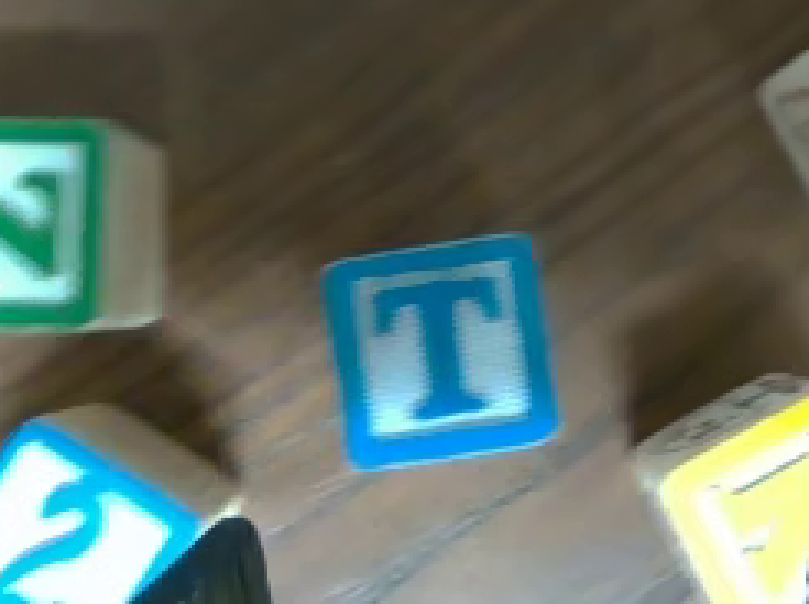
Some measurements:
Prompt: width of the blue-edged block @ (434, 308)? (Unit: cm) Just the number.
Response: 3.0

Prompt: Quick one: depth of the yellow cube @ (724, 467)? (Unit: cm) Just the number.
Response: 15.2

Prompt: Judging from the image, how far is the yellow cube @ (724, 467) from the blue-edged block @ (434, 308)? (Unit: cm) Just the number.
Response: 4.7

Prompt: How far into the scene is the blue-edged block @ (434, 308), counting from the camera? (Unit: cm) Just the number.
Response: 15.2

